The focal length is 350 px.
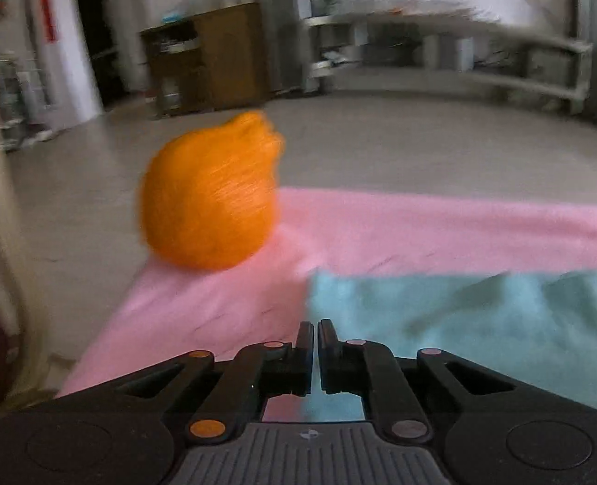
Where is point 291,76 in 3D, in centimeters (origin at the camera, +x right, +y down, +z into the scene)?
(-4.8, -97.1, 185.5)

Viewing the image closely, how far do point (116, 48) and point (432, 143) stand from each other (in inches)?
130.18

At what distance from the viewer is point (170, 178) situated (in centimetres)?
21.0

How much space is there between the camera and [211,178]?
213 mm

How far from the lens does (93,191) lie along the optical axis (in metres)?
1.378

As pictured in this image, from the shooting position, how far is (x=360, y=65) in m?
1.770

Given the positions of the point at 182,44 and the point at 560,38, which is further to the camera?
the point at 182,44

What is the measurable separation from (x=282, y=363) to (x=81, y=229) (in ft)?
4.357

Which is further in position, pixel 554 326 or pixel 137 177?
pixel 137 177

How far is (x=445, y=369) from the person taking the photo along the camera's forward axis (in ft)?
0.262

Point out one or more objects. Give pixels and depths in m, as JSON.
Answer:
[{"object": "pink cover", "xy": [447, 231], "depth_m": 0.250}, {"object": "teal cloth", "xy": [516, 328], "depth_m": 0.169}]

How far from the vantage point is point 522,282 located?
19.2 cm

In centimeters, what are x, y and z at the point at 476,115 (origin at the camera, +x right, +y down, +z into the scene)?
(90.3, -65.7, 151.6)

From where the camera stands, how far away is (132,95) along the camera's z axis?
3048 millimetres

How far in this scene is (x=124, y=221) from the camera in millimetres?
1120

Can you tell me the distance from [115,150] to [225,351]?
6.503 feet

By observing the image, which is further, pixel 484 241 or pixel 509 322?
pixel 484 241

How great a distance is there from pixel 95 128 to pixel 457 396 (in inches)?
119.81
